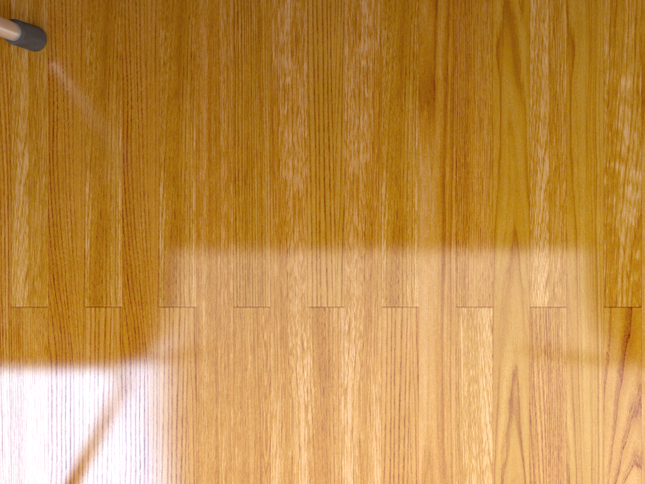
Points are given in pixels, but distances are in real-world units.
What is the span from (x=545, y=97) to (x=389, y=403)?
0.24 meters

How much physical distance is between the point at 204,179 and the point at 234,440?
18cm

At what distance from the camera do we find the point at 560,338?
393 mm

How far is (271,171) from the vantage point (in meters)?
0.39

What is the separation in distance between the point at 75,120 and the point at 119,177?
0.17 ft

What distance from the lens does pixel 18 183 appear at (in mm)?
393

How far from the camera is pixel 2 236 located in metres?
0.39

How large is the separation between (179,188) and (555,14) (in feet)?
0.96

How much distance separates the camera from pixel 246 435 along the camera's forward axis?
0.39 metres

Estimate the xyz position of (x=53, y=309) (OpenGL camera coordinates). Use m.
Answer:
(-0.19, -0.05, -0.39)

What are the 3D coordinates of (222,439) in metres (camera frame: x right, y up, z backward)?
(-0.07, -0.14, -0.39)

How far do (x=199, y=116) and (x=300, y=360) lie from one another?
19 centimetres

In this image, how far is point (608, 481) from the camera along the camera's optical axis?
39 cm

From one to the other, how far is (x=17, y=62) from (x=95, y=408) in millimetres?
250

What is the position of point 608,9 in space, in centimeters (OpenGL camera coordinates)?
(20, 16, -39)

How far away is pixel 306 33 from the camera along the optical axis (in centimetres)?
39

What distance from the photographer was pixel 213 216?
1.29 feet

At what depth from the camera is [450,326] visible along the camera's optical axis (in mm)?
392
